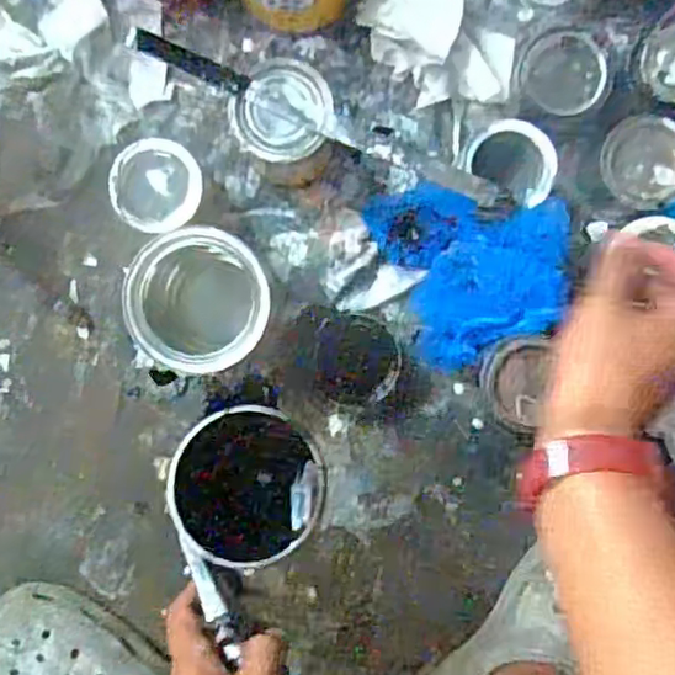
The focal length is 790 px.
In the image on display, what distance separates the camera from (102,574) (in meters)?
0.704

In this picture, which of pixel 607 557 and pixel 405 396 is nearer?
pixel 607 557

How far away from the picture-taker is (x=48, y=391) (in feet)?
2.312

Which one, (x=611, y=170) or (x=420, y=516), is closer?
(x=611, y=170)

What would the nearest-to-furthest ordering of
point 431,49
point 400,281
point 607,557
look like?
point 607,557, point 431,49, point 400,281

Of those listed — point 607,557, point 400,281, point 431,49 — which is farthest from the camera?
point 400,281

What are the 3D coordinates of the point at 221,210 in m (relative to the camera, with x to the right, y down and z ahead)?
(-0.103, -0.113, 0.700)

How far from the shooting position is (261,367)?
0.695 metres

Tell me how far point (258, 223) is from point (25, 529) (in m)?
0.343

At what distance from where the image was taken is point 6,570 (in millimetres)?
703

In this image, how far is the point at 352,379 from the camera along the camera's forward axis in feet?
2.309

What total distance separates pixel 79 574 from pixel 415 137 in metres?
0.487

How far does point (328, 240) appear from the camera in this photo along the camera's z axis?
694 millimetres

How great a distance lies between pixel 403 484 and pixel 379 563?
7.3 cm

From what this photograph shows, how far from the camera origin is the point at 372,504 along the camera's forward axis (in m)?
0.708

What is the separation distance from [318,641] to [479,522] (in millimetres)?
177

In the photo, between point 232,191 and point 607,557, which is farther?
point 232,191

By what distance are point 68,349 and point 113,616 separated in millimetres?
235

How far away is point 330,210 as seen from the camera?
0.698 m

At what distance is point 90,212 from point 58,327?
0.349 ft

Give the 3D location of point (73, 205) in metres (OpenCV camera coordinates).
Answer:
(-0.235, -0.118, 0.698)

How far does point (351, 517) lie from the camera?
705 millimetres

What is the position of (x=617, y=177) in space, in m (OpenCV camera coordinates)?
(0.223, -0.127, 0.639)
